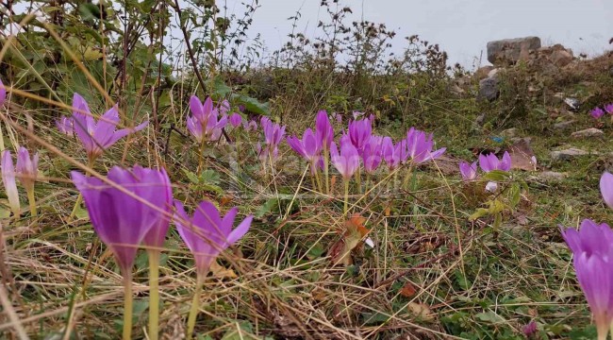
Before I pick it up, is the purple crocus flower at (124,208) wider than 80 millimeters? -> no
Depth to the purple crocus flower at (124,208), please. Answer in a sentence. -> The distance between the lens and the purple crocus flower at (124,208) is 48.5 centimeters.
